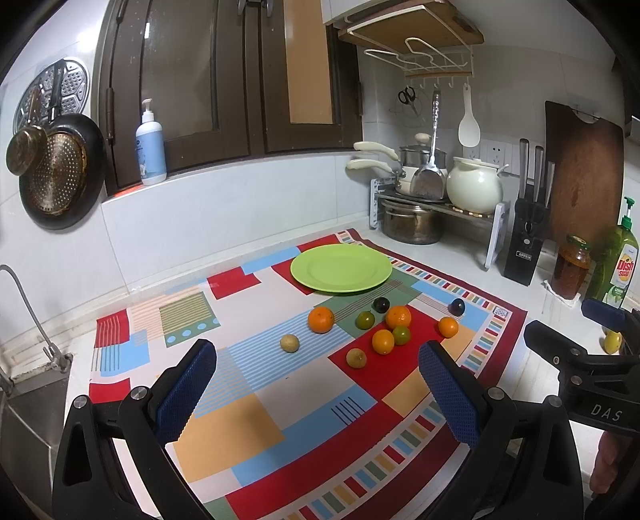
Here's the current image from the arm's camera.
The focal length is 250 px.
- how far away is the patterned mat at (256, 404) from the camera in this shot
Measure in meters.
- 0.259 m, roughly.
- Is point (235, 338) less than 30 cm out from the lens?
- no
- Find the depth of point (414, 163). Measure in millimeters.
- Somewhere near 596 mm.
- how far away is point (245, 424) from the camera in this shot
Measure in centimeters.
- 23.4 cm from the camera.
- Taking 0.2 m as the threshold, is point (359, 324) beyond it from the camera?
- yes
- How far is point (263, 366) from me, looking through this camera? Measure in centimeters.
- About 31.5 cm.
